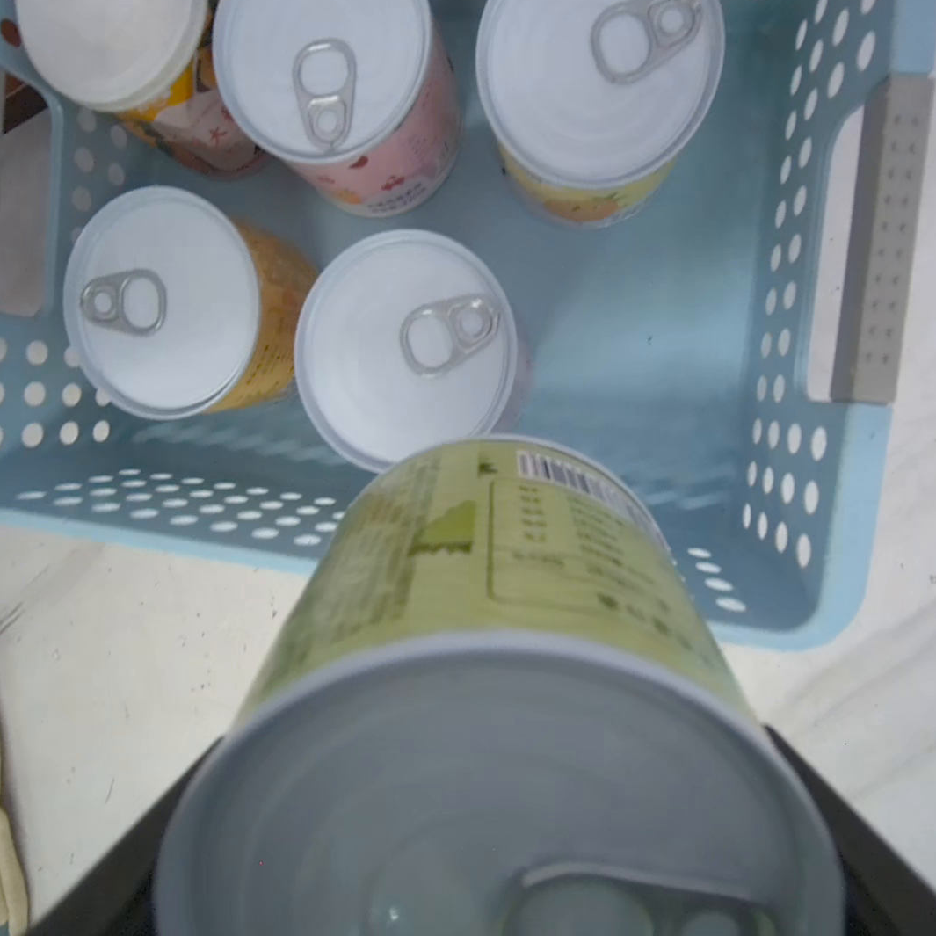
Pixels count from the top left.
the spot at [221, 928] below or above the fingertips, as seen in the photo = below
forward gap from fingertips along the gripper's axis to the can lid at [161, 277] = 147 mm
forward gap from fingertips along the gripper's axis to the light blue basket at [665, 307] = 175 mm
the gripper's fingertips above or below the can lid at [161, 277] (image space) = below
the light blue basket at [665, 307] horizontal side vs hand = right
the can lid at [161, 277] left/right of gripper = left
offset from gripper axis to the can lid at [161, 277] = 118 mm to the left and 38 mm up
